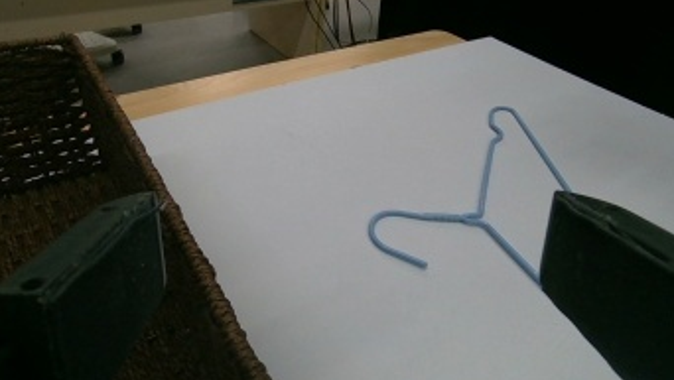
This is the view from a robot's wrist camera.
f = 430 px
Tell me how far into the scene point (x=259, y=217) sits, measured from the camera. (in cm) about 34.3 cm
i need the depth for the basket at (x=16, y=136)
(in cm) about 30.4 cm
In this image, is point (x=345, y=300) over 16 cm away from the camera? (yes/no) yes
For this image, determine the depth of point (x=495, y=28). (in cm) about 115.3 cm
